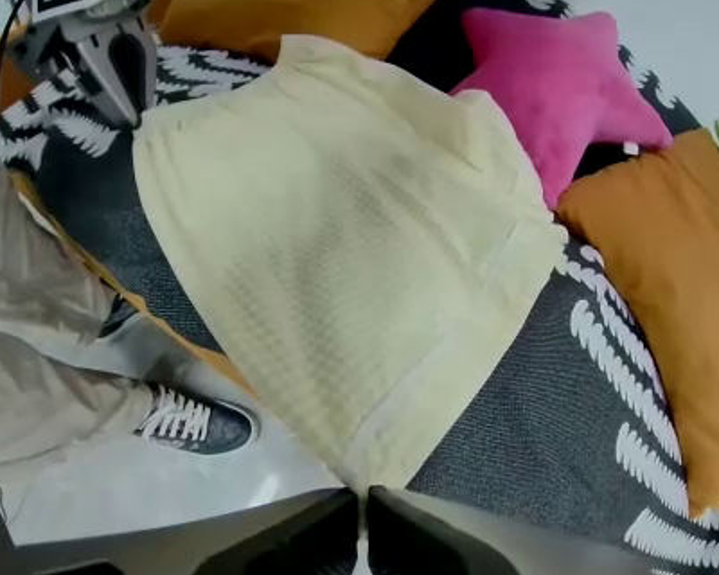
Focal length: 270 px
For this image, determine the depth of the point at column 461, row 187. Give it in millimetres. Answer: 261 millimetres from the camera.
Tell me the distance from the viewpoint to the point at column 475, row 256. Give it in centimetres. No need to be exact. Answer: 21 centimetres or so.
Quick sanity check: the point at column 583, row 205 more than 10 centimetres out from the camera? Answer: yep
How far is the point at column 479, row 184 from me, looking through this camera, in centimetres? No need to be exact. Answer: Roughly 27 centimetres.
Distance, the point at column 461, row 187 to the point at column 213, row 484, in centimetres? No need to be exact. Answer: Looks like 61 centimetres.
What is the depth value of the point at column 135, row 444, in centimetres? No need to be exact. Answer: Approximately 39 centimetres.
